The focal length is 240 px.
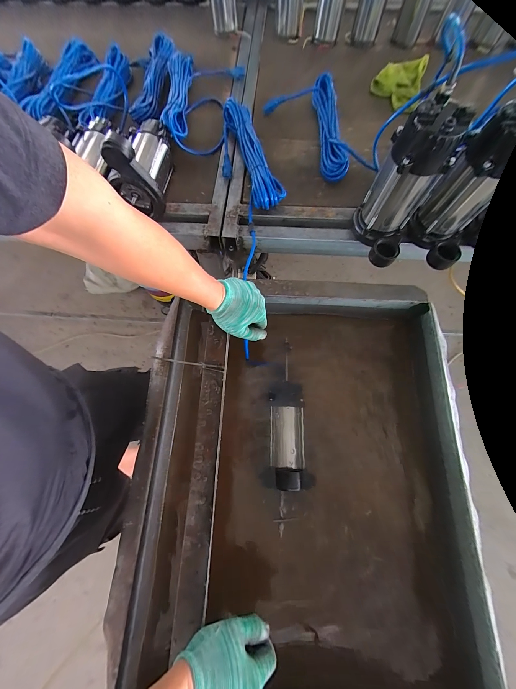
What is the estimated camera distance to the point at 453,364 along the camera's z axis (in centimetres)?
135.8

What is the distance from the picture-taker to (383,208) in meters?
0.51

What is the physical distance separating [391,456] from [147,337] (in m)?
1.26

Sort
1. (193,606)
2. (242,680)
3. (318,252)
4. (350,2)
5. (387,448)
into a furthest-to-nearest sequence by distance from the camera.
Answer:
(350,2) → (318,252) → (387,448) → (193,606) → (242,680)

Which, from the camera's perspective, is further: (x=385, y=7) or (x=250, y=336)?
(x=385, y=7)

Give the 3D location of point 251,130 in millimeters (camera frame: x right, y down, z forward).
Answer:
(-17, -576, 647)

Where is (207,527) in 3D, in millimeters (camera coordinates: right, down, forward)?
(-84, 303, 398)

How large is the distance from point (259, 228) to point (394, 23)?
987 millimetres

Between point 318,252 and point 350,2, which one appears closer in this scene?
point 318,252

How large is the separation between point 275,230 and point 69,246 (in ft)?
1.53

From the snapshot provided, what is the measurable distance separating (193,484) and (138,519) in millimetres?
104

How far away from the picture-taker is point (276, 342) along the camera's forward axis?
64.0cm

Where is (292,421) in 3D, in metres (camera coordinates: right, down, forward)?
(0.076, 0.169, 0.530)

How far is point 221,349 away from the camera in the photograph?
0.50m

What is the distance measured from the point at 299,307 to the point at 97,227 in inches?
17.49

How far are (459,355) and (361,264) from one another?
29.94 inches

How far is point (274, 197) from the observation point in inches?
23.06

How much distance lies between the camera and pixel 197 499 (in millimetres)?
411

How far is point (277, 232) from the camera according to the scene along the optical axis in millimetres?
592

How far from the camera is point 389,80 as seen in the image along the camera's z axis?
0.75 metres

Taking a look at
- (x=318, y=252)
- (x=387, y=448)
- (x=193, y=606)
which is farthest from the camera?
(x=318, y=252)

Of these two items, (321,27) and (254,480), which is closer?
(254,480)

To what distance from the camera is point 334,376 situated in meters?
0.59
